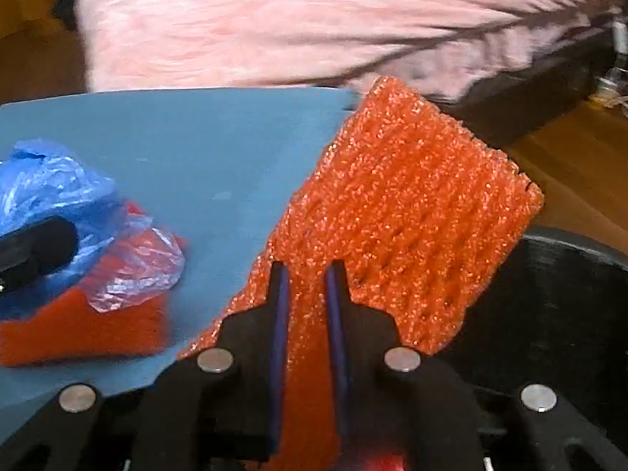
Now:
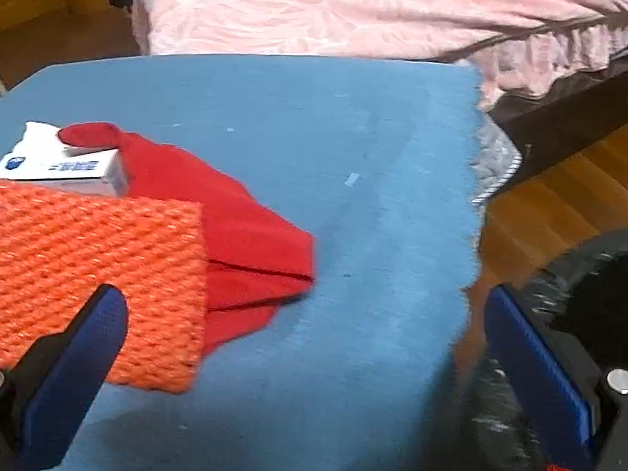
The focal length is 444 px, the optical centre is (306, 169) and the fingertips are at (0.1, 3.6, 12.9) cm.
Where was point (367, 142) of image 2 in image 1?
[244, 166]
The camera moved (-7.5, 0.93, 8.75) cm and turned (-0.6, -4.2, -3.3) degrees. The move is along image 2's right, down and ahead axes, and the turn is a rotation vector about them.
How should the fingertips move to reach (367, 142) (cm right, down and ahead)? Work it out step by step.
In image 1: (244, 166)
Lens distortion: small
Without the rotation = (244, 166) rotated by (0.6, 4.2, 3.3) degrees = (277, 159)
Disparity in x = 277 − 367 = -90 px
Pixels from centre = 277 − 306 = -29 px
Depth = (focal length × move right − pixels from centre × move ahead) / disparity = (444 × (-7.5) − (-29) × 8.75) / (-90) = (-3330 − (-253.75)) / (-90) = -3076.25 / (-90) = 34.2 cm
Right of the camera = (x − centre x) × depth / focal length = (367 − 306) × 34.2 / 444 = 4.7 cm
Down from the camera = (y − centre y) × depth / focal length = (142 − 169) × 34.2 / 444 = -2.1 cm
Offset = (right, down, depth) − fingertips = (4.7, -2.1, 34.2) − (0.1, 3.6, 12.9) = (4.6, -5.7, 21.3) cm
Between the fingers? no
